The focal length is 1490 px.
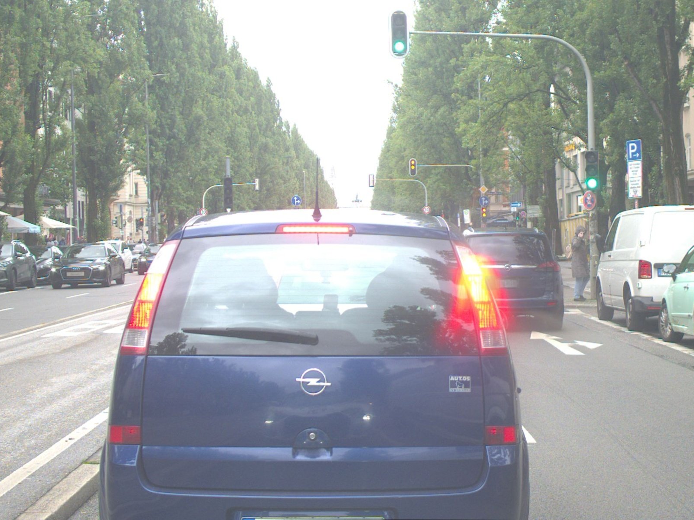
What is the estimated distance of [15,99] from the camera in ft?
205

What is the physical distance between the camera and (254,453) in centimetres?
532

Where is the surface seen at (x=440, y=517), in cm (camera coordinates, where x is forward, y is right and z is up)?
(530, 33, -91)

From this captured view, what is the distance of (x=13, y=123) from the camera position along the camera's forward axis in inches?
2476

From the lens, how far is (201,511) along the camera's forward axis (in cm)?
528

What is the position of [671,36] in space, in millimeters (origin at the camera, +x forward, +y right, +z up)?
(44633, 9774, 6694)

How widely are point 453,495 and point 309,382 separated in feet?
2.18

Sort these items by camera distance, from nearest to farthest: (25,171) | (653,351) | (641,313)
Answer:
(653,351) → (641,313) → (25,171)

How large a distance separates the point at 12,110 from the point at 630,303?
4349cm

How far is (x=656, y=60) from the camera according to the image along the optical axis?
44406 millimetres

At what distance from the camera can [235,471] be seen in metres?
5.33

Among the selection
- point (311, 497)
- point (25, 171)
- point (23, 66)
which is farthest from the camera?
point (25, 171)

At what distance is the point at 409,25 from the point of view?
105 feet

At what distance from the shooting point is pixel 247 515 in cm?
522

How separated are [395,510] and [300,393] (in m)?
0.54

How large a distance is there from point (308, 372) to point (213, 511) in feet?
1.95

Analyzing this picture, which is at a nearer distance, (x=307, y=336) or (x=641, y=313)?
(x=307, y=336)

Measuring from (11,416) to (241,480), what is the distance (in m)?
6.71

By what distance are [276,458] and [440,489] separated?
606 mm

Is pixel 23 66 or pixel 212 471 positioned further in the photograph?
pixel 23 66

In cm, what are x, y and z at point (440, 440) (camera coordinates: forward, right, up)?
(538, 34, -65)

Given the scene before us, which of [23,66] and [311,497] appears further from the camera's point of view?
[23,66]

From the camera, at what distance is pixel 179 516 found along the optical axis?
5.32m
